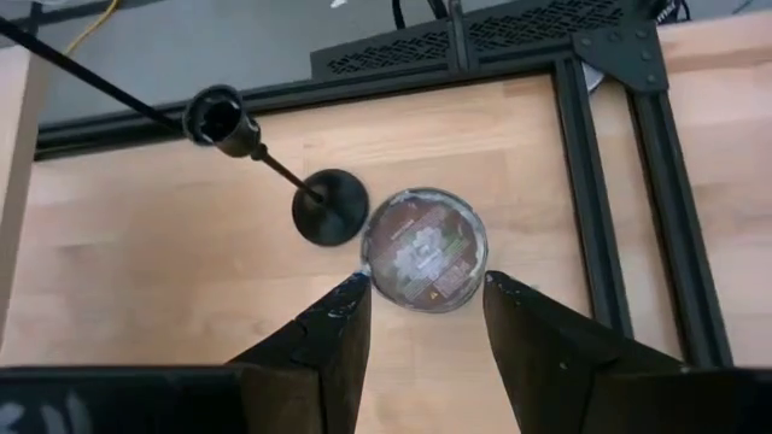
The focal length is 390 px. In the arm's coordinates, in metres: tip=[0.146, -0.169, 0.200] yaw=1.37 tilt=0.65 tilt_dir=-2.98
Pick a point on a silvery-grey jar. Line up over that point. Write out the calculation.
Silvery-grey jar: at (425, 251)
Spot straight below the gripper: (462, 301)
Gap right in the picture ~ -0.021 m
Gap up in the picture ~ 0.030 m
Picture right, in the arm's axes = (cos(yaw), sin(yaw)) = (cos(1.37), sin(1.37)) = (0.199, 0.980)
Picture up, in the arm's axes = (-sin(yaw), cos(yaw)) = (-0.980, 0.199)
Move = gap right * picture right + gap up * picture up = -0.021 * (0.199, 0.980) + 0.030 * (-0.980, 0.199) = (-0.034, -0.015) m
Target = tip + move = (0.146, -0.169) + (-0.034, -0.015) = (0.112, -0.184) m
Distance to move = sqrt((-0.034)**2 + (-0.015)**2) = 0.037 m
Already lined up (within 0.02 m)? 0.037 >= 0.02, so no
